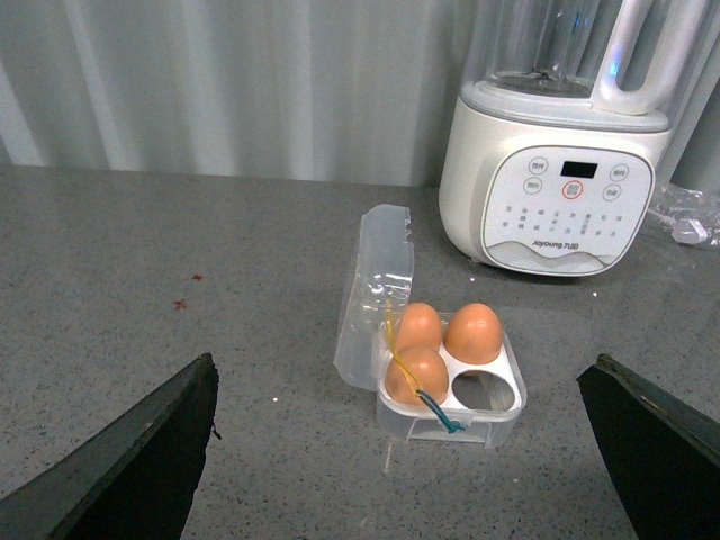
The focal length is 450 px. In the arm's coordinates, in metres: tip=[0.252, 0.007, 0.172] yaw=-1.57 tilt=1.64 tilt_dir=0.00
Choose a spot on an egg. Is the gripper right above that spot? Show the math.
Egg: at (474, 338)
Going straight down, the gripper lands: below the image
Error right in the image ≈ 0.076 m
Error up in the image ≈ 0.181 m
Image right, in the arm's axes = (cos(yaw), sin(yaw)) = (cos(-1.57), sin(-1.57)) = (0.001, -1.000)
Image up, in the arm's axes = (-sin(yaw), cos(yaw)) = (1.000, 0.001)
Move = error right · image right + error up · image up = 0.076 · (0.001, -1.000) + 0.181 · (1.000, 0.001) = (0.181, -0.076) m
Target = tip + move = (0.252, 0.007) + (0.181, -0.076) = (0.433, -0.069) m
Distance to move = √(0.181² + (-0.076)²) = 0.196 m
Lined up (within 0.02 m)? 0.196 ≥ 0.02, so no
